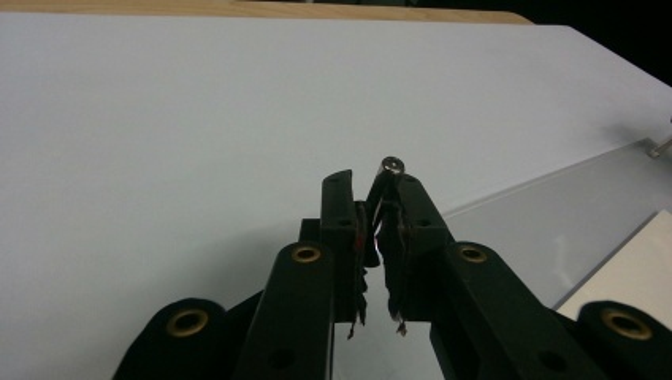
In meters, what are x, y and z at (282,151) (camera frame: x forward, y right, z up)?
(0.179, -0.028, 0.020)

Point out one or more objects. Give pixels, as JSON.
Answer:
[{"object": "small silver screw", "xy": [392, 165]}]

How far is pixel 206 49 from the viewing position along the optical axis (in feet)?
0.736

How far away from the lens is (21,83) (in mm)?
164

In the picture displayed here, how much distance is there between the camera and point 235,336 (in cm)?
6.1

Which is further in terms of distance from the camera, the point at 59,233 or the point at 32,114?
the point at 32,114

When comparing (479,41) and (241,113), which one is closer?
(241,113)

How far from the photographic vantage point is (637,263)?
191 millimetres

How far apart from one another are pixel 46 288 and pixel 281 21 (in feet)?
0.803

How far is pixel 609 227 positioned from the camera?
0.208 metres

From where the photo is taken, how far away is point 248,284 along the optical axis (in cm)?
12.8

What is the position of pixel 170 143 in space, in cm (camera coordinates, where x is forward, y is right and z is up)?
(16.3, -7.9, 2.2)

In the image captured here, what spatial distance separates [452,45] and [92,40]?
0.302 meters

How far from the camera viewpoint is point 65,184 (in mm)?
135

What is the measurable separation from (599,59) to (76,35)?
55.8 centimetres

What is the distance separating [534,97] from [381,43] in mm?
147

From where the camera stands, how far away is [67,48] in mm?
190
